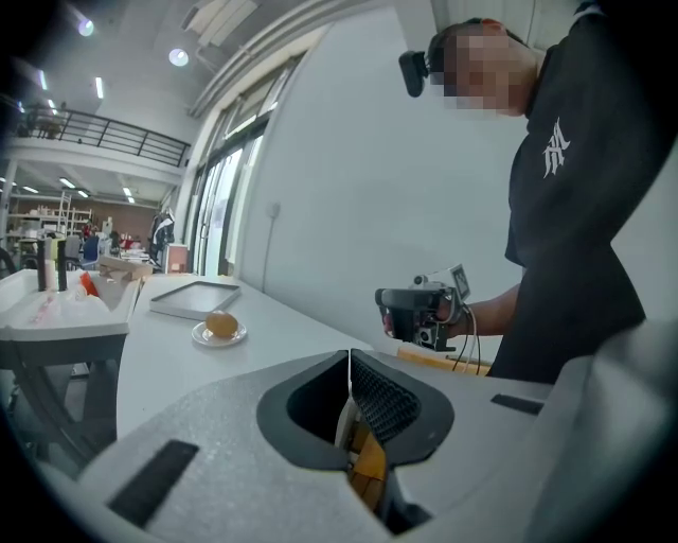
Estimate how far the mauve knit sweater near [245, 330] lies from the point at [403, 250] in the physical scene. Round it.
I'd need a view that shows the mauve knit sweater, and this one doesn't.
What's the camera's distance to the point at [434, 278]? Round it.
Seen from the camera, the point at [434, 278] lies at a depth of 0.28 metres.
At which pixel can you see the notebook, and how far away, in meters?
I can't tell, because I don't see any notebook.
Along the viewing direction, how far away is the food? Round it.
The estimated depth of the food from the camera is 0.36 metres.
